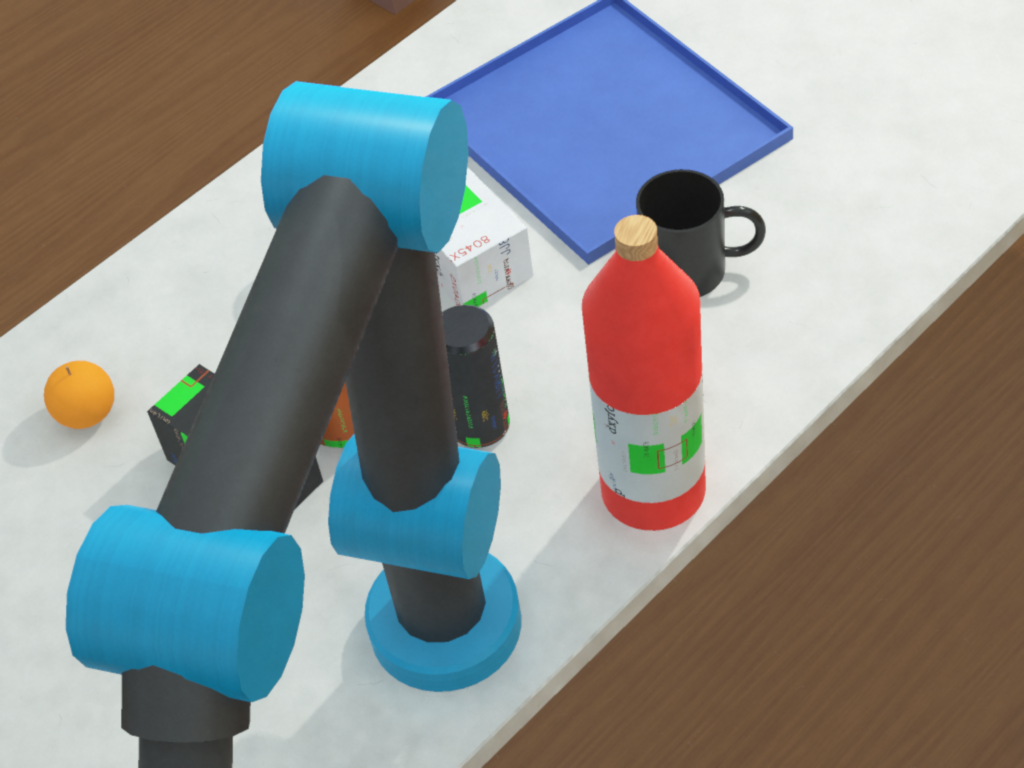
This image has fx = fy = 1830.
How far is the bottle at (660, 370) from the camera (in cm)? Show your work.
Real size ≈ 8.4 cm
Endpoints: (589, 378), (701, 367)
Apparent size = √((701 − 589)² + (378 − 367)²) = 113 px
Distance from the camera = focal length × real size ÷ apparent size = 1830 × 8.4 ÷ 113 = 136.0 cm
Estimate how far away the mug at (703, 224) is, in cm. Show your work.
Real size ≈ 10.1 cm
Endpoints: (660, 173), (731, 257)
Apparent size = √((731 − 660)² + (257 − 173)²) = 110 px
Distance from the camera = focal length × real size ÷ apparent size = 1830 × 10.1 ÷ 110 = 168.0 cm
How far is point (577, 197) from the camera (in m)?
1.75
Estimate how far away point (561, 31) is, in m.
1.90
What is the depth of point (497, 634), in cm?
141.7
